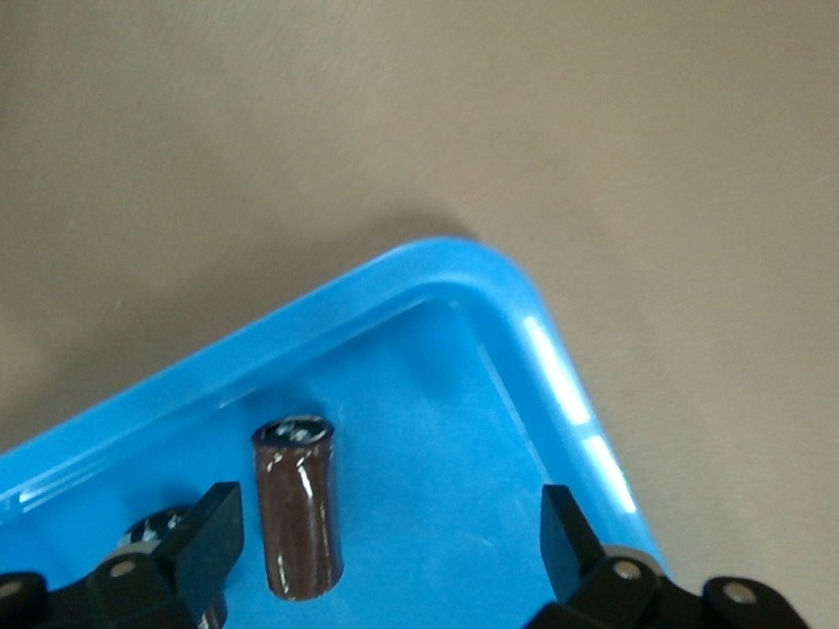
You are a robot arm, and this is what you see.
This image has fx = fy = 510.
Teleop here, how wide is the brown electrolytic capacitor so I can set the jaws (centimetres)?
roughly 2.5 centimeters
How much distance separates the camera from the brown electrolytic capacitor (centimetres)?
roughly 16.7 centimeters
What's the overall length of the brown electrolytic capacitor (centimetres)?
roughly 6.3 centimeters
